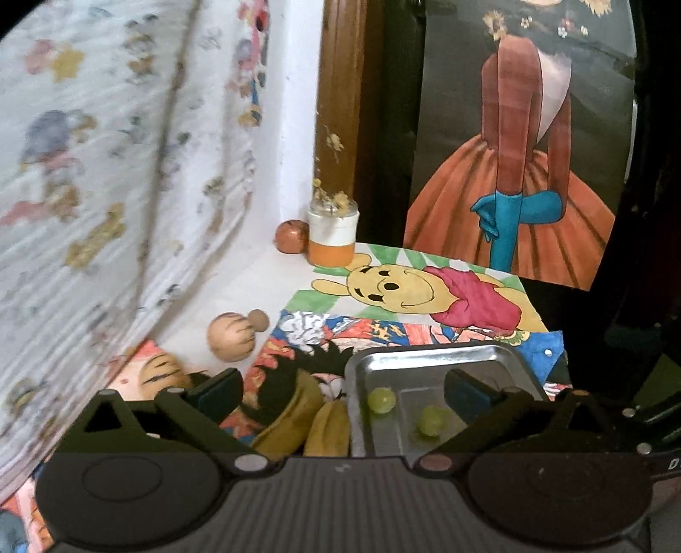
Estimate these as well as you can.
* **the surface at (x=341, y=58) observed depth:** 43.4 centimetres
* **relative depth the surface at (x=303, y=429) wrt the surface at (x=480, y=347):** -10.7 centimetres
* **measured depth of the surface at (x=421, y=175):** 70.6 centimetres
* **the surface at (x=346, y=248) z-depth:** 50.5 centimetres
